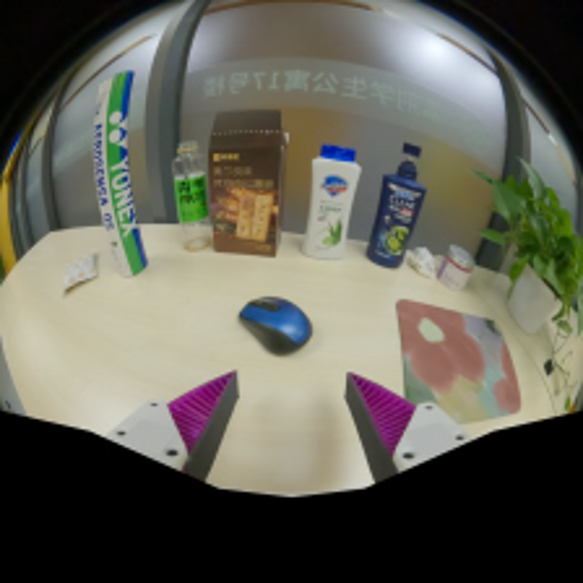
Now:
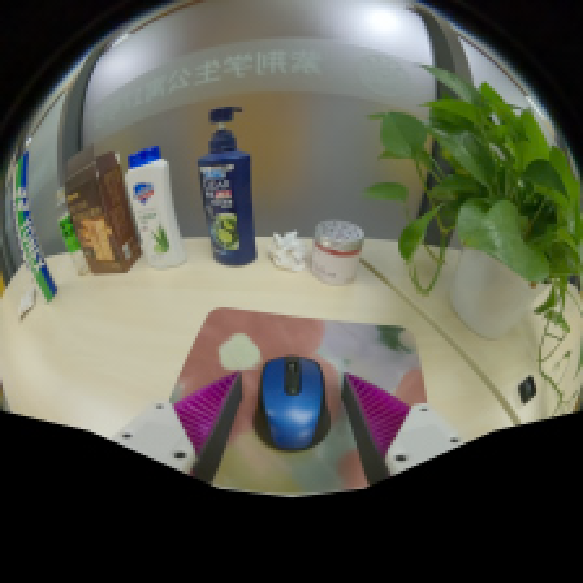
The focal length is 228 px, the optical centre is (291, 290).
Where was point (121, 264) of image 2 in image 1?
[272, 246]
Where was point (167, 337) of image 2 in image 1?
[373, 320]
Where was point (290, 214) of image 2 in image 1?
hidden
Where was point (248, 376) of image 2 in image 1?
[443, 346]
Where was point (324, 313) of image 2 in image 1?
[458, 308]
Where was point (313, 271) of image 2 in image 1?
[442, 280]
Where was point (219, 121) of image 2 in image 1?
[409, 154]
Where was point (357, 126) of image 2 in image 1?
[457, 173]
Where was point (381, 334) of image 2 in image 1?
[486, 323]
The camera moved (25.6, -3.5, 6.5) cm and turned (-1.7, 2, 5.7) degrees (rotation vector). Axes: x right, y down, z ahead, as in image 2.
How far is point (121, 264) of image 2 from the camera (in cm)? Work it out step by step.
In image 1: (272, 246)
Lens distortion: too large to triangulate
Depth ≈ 32.4 cm
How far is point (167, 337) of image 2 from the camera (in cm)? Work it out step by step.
In image 1: (373, 320)
Lens distortion: too large to triangulate
Depth ≈ 24.2 cm
